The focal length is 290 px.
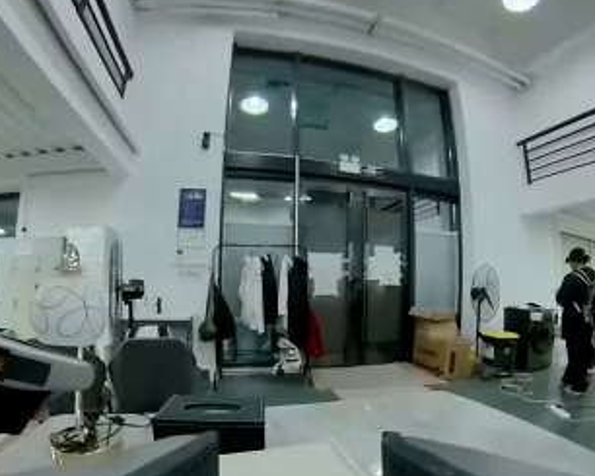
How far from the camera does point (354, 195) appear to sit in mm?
3891

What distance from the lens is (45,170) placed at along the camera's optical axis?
9.121 ft

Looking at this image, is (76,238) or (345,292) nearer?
(76,238)

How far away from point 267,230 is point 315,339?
1.40 m

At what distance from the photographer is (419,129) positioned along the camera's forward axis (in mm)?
4464

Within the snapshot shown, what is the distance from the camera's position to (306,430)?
1.854 feet

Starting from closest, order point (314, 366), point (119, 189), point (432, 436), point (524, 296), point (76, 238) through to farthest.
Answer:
point (432, 436)
point (76, 238)
point (119, 189)
point (314, 366)
point (524, 296)

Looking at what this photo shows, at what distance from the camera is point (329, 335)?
138.73 inches

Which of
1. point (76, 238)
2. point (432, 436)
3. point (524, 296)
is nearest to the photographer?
point (432, 436)

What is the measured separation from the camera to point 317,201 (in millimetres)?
3778

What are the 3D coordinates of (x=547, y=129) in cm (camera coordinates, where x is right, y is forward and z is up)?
(389.1, 385.5, 188.9)

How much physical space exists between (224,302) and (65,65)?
2444 mm

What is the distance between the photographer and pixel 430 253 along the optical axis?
4047 mm

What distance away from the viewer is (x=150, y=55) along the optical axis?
10.959 ft

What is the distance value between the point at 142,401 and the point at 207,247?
2.04 m

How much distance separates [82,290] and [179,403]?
0.28 meters

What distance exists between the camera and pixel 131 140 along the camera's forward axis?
2.92 meters

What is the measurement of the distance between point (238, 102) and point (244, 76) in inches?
16.69

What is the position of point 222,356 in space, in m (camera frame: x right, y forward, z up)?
(-0.851, 3.062, -1.312)

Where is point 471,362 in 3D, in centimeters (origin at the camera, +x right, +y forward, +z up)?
(204.9, 292.6, -138.0)

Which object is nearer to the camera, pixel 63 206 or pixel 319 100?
pixel 63 206

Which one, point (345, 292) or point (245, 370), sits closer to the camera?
point (245, 370)

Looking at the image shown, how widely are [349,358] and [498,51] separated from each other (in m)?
5.37
